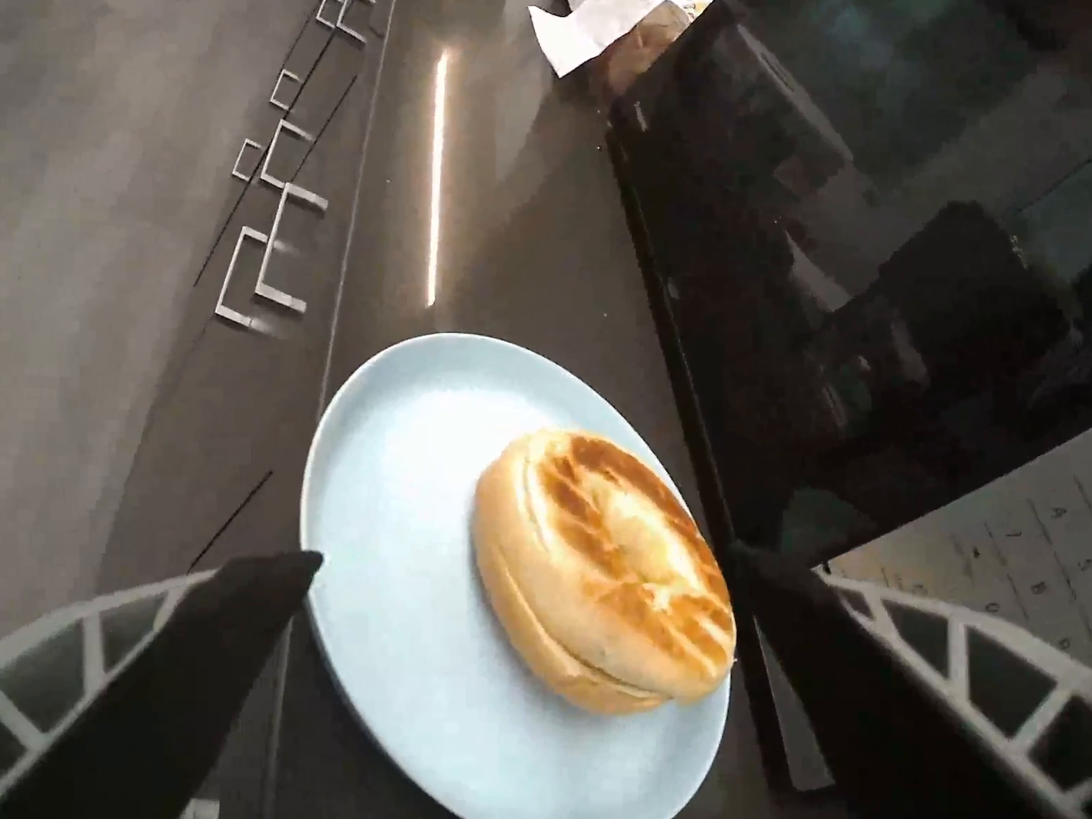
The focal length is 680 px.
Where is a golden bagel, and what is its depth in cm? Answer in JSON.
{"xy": [607, 575], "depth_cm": 21.1}
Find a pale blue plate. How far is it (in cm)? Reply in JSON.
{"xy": [414, 575], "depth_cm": 21.4}
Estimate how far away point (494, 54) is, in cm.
52.3
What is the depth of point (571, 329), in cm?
36.4
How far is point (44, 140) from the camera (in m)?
1.252
